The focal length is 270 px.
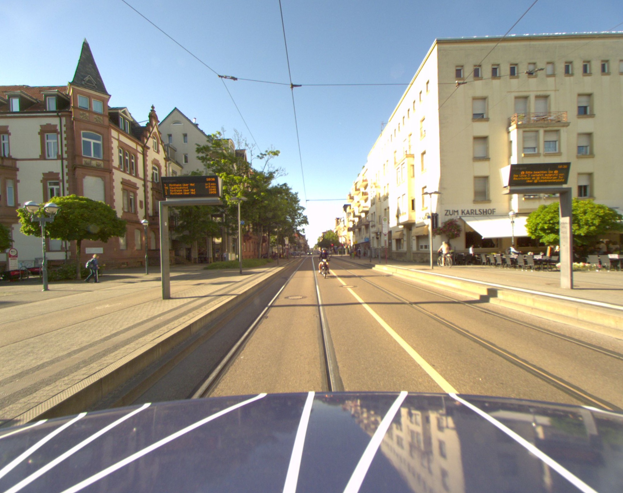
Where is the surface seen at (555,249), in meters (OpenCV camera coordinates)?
(17.30, 0.23, 19.35)

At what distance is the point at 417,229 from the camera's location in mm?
27211

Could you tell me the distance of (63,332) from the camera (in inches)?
206

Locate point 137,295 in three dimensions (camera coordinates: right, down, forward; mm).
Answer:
(-6569, 1861, 10328)

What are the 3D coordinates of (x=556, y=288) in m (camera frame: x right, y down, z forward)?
(8.03, 1.37, 8.89)

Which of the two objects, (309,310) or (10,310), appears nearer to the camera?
(309,310)

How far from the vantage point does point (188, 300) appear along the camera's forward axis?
828cm

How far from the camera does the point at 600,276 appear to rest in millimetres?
12850

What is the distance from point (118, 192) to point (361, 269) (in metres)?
23.9

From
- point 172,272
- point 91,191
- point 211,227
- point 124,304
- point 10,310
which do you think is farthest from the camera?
point 211,227

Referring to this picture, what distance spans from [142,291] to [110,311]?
188 inches

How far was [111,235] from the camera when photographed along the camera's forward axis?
1922 centimetres

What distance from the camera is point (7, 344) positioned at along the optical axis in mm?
4744

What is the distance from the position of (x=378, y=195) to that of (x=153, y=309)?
1536 inches

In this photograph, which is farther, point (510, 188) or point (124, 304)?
point (124, 304)

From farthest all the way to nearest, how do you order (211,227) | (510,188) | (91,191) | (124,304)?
(211,227) → (91,191) → (124,304) → (510,188)

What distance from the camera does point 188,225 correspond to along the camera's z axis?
33266 mm

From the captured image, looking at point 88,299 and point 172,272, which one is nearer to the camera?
point 88,299

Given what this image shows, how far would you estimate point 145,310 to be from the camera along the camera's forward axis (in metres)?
6.93

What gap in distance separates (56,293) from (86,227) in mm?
5015

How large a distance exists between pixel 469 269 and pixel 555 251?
7.20m

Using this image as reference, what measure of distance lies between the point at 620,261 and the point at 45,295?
27470mm

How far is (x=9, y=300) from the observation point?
10.4 meters
